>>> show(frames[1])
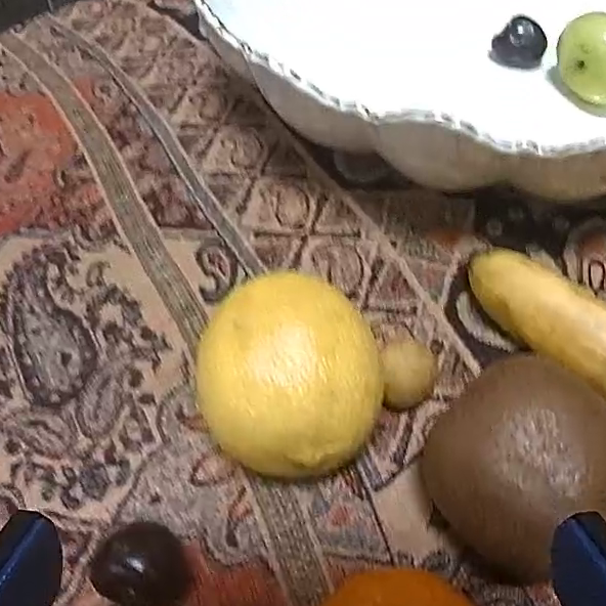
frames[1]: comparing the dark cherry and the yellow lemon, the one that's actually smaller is the dark cherry.
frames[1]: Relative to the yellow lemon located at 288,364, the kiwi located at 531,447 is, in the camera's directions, 0.061 metres to the right, 0.021 metres down and 0.012 metres back.
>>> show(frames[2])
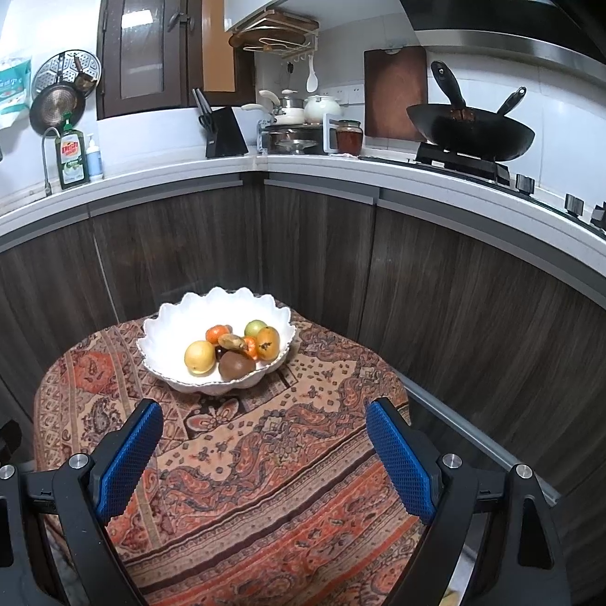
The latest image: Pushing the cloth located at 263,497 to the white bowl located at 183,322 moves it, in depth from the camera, farther
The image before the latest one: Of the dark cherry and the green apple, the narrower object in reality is the dark cherry.
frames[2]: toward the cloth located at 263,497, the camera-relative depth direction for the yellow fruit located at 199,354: closer
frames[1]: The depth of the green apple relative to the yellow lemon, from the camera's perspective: farther.
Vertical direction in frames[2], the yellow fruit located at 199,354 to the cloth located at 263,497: down.
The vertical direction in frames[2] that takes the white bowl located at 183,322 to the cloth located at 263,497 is down.
